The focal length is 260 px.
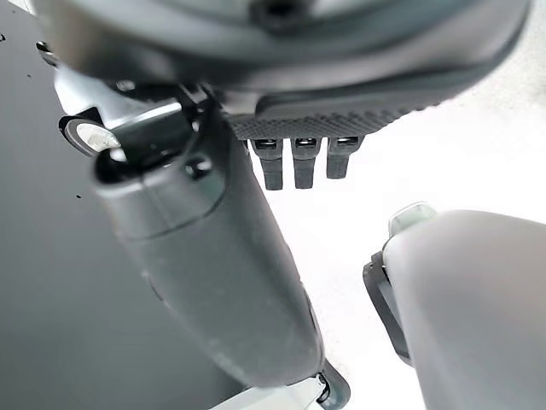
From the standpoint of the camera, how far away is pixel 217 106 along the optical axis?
5.9cm

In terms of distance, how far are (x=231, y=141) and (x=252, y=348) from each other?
0.056 meters

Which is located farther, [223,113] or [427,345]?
[427,345]

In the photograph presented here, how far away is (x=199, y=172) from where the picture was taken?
5.4cm

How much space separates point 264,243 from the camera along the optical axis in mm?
66

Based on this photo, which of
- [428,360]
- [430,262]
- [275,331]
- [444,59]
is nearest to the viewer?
[444,59]

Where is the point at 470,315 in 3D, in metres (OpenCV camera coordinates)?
(0.078, 0.040, 0.098)

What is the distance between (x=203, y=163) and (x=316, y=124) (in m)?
0.041

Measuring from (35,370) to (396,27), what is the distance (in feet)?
1.500

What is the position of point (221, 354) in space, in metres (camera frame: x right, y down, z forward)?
(-0.014, 0.039, 0.071)

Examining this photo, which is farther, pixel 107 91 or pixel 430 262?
pixel 430 262

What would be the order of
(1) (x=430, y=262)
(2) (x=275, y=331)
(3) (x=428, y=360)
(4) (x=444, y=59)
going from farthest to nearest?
(1) (x=430, y=262) > (3) (x=428, y=360) > (2) (x=275, y=331) > (4) (x=444, y=59)

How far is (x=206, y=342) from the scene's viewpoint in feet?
0.225

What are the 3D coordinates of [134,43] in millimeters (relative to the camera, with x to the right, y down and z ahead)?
(-25, -30, 46)

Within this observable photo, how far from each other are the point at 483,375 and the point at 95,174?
0.408 ft

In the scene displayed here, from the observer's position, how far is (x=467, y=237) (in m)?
0.191

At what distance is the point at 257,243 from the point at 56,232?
536 mm

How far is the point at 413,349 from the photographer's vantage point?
10.4 cm

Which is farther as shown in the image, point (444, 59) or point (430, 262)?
point (430, 262)

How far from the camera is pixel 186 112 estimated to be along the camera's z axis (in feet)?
0.179

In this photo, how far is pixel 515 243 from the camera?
0.121 m

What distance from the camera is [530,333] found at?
0.275 feet

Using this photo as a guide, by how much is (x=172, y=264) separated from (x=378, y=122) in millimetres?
67
